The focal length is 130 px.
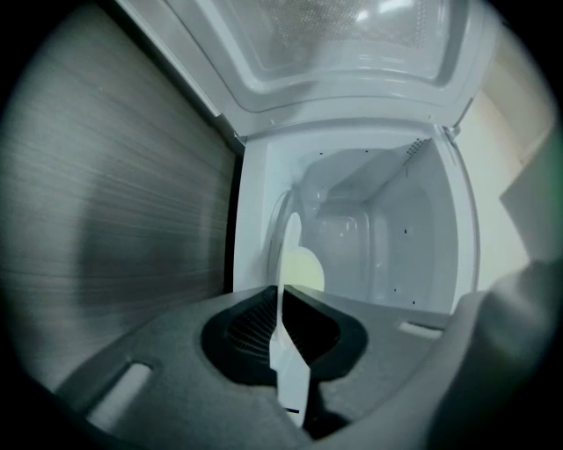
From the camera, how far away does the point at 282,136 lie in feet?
0.403

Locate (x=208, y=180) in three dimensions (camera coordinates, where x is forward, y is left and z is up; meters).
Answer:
(0.110, 0.068, 0.040)

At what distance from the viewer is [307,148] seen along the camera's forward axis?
13.6cm

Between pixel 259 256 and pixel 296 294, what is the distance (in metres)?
0.047

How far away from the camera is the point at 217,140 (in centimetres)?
11.7

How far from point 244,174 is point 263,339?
0.482 feet

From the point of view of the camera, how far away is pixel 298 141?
12.7cm

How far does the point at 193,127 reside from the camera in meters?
0.089

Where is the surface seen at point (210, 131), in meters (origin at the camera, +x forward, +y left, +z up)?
(0.107, 0.070, 0.091)

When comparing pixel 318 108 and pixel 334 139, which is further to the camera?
pixel 334 139

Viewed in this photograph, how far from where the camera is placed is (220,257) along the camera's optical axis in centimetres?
12.2

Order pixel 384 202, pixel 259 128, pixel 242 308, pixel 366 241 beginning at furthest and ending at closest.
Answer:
pixel 366 241
pixel 384 202
pixel 259 128
pixel 242 308

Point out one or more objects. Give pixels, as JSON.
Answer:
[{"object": "dish", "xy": [288, 352]}]

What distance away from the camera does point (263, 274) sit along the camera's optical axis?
0.370ft

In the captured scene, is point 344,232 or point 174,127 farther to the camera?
point 344,232

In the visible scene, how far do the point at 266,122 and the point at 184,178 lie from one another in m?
0.089

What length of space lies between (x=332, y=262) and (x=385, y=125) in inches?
12.72

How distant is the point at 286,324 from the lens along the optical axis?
94mm
